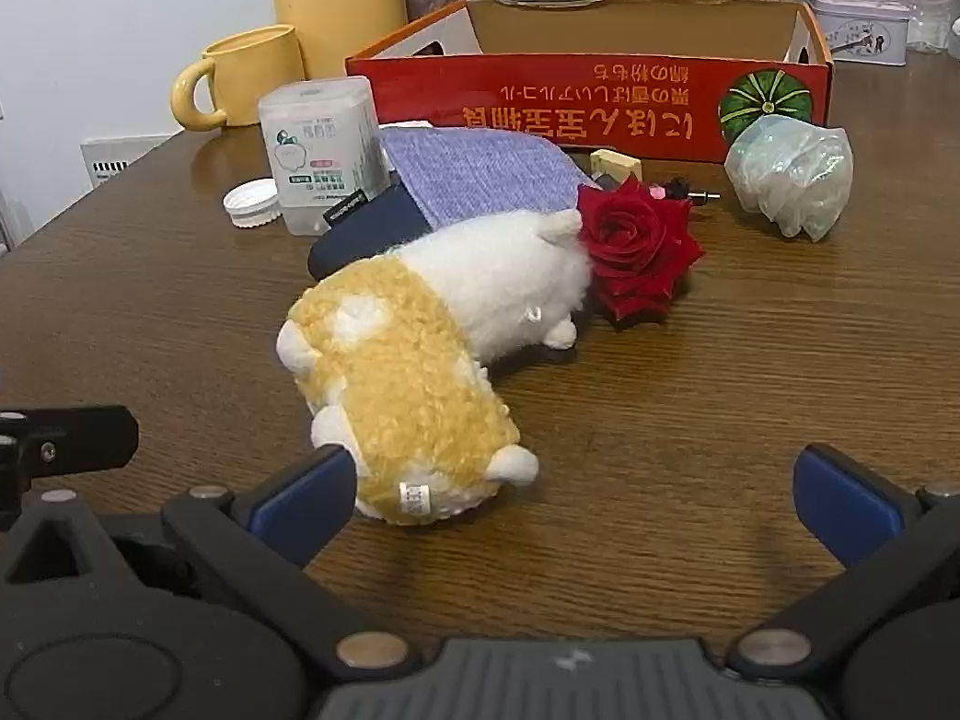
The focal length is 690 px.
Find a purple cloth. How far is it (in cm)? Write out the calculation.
Position in the image: (458, 174)
Endpoints: (401, 178), (586, 178)
Span in the image = 586 - 401 = 185 px
Physical span ≈ 9.6 cm
Distance from the camera = focal length · physical span / span in the image = 690 · 9.6 / 185 = 35.8 cm
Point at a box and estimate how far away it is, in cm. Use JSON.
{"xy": [668, 79], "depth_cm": 40.2}
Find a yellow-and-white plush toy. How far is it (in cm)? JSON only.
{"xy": [387, 345], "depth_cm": 20.3}
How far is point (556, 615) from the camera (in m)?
0.179
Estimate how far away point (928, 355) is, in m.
0.260
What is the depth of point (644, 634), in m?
0.171
